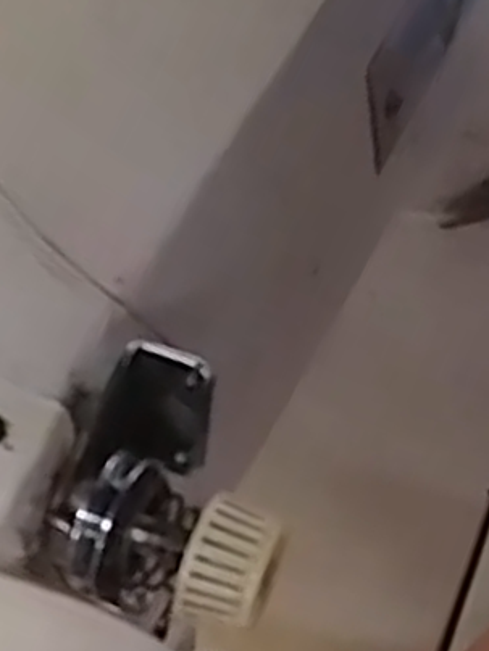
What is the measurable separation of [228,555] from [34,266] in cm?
4.1

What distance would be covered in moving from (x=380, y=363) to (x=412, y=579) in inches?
3.02

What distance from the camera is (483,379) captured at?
376 mm

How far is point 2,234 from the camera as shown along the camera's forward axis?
0.13 meters

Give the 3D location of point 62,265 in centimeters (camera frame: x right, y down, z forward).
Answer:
(-2.1, -0.7, 13.5)

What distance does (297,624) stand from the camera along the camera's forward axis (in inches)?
12.82

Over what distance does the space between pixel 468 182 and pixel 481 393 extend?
81 millimetres

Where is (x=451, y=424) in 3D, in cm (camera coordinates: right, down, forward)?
(6.9, 3.3, 36.6)

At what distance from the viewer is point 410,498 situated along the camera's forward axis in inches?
13.88

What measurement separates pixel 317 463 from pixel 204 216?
0.22m

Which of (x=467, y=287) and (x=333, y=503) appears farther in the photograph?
(x=467, y=287)

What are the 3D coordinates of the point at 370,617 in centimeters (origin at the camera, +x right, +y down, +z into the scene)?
(3.8, 8.9, 33.0)

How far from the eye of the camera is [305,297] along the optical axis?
18.6 cm

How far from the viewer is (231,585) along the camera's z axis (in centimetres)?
11.9

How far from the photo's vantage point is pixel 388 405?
1.208ft

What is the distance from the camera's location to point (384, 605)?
332mm

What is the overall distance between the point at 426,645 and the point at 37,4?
0.24 metres

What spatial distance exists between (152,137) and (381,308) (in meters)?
0.25

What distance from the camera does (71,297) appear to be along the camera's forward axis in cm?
13.4
